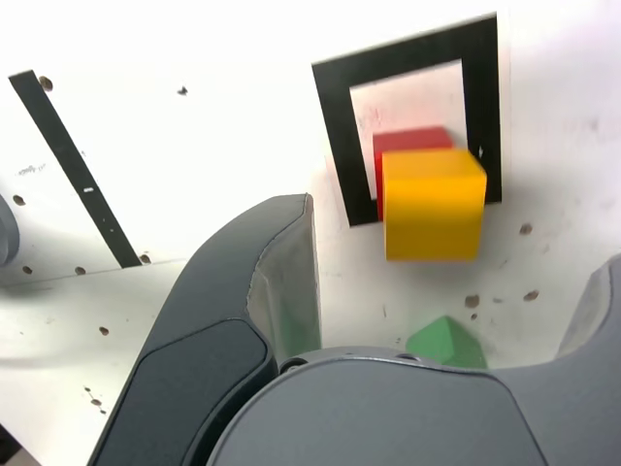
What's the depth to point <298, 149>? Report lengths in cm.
Roughly 23.8cm.
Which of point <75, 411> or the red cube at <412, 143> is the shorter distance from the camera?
The red cube at <412, 143>.
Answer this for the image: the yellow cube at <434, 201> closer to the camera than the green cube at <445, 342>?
Yes.
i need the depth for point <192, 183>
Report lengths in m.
Roughly 0.259m.
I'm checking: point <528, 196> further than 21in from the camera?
No.
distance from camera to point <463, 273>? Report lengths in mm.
Roughly 266mm.
